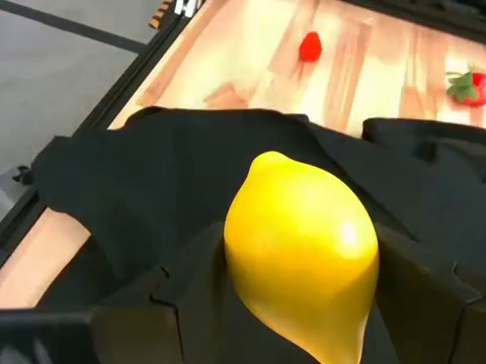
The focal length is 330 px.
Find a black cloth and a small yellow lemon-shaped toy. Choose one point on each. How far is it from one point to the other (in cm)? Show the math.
Black cloth: pixel (144, 180), depth ~ 21.1 cm
Small yellow lemon-shaped toy: pixel (299, 229), depth ~ 8.0 cm
Offset across the image ~ 9.0 cm
Depth offset = 21.1 - 8.0 = 13.1 cm
Distance = sqrt(offset across the image**2 + depth offset**2) = sqrt(9.0**2 + 13.1**2) = 15.9 cm
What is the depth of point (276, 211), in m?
0.083
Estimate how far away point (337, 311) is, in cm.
8.4
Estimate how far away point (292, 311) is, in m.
0.086
